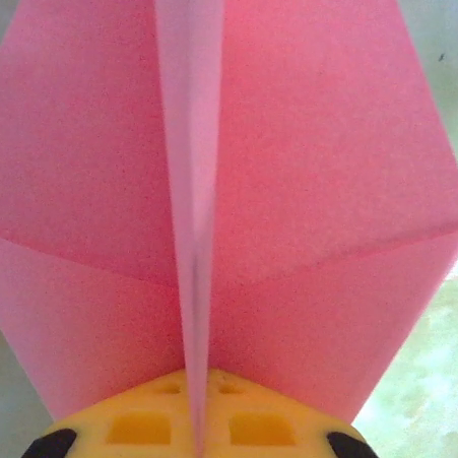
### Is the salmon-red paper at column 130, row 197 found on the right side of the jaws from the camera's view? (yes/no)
No

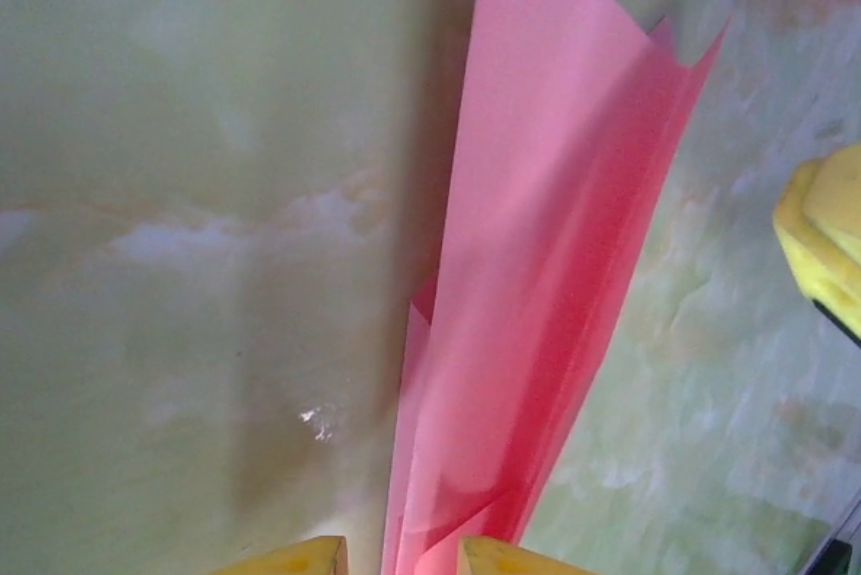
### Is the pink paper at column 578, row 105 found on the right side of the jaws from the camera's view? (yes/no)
Yes

